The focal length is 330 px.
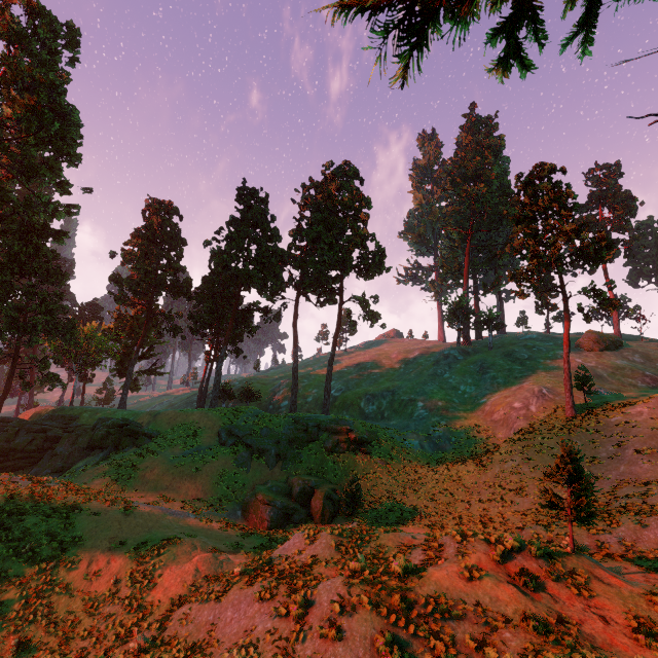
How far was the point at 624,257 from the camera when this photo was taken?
62625 millimetres

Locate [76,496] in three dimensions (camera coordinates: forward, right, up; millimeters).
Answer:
(21266, -16315, -10799)

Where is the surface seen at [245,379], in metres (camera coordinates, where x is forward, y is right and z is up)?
(63.03, -16.05, -9.75)

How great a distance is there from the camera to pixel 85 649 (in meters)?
12.9

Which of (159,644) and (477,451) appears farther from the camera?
(477,451)

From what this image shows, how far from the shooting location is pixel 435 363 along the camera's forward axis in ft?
173

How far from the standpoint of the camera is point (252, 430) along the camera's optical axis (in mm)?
33500

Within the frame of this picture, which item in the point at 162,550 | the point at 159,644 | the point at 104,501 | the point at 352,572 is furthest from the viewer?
the point at 104,501

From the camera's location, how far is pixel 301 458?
30828 mm

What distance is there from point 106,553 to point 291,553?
1019cm

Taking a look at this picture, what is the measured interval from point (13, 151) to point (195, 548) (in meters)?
46.3

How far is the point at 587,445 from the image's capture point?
2430 cm

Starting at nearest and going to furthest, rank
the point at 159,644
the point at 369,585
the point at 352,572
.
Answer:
the point at 369,585
the point at 352,572
the point at 159,644

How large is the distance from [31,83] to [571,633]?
183 feet

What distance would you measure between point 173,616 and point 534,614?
13.5 meters

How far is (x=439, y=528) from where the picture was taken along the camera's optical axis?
71.6 feet

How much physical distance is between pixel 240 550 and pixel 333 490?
9.38m

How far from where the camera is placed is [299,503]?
85.6ft

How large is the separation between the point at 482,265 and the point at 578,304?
42329mm

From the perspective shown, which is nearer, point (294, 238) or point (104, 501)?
point (104, 501)

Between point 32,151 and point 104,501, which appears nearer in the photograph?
point 104,501

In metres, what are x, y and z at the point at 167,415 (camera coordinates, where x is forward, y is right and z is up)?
(34.62, -17.04, -9.14)

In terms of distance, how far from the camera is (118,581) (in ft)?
52.4
